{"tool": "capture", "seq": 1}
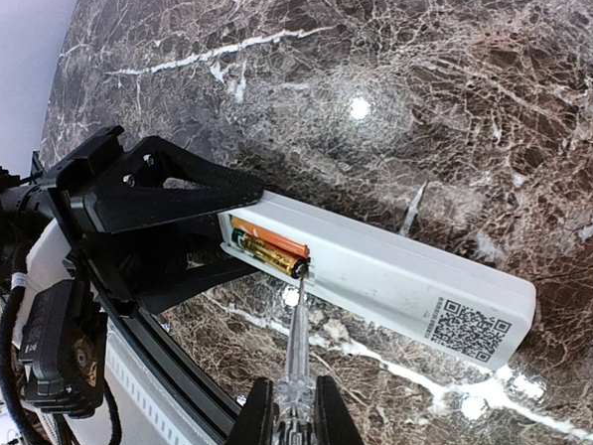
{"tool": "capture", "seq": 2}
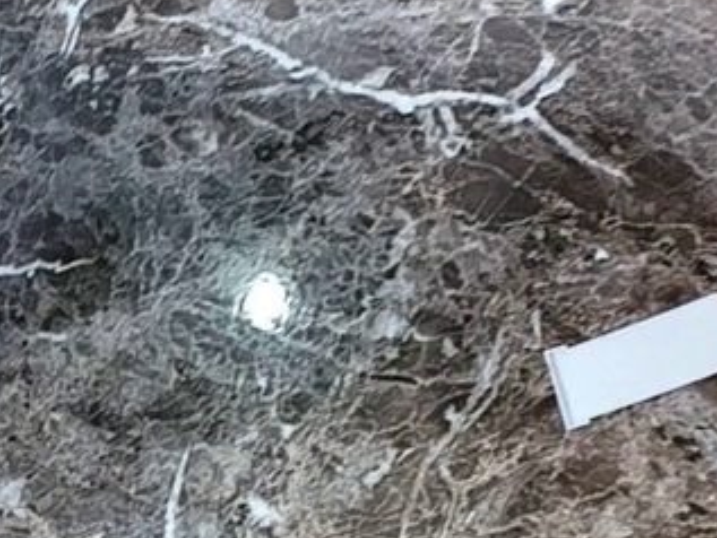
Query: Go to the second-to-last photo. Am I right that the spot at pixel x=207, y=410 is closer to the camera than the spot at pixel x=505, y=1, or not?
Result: Nope
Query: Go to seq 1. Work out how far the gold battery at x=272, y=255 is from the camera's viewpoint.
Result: 6.0 inches
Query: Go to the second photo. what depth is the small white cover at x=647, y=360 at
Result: 9.3 inches
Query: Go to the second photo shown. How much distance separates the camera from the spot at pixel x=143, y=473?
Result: 11.4 inches
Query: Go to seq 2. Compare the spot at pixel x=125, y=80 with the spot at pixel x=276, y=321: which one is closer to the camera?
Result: The spot at pixel x=276, y=321
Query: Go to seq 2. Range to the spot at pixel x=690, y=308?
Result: 9.3 inches
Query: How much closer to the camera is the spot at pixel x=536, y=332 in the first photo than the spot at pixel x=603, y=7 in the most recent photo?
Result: 6.1 inches
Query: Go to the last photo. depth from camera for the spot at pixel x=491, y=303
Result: 10.3 inches
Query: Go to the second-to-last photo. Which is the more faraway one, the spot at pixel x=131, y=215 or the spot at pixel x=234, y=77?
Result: The spot at pixel x=234, y=77
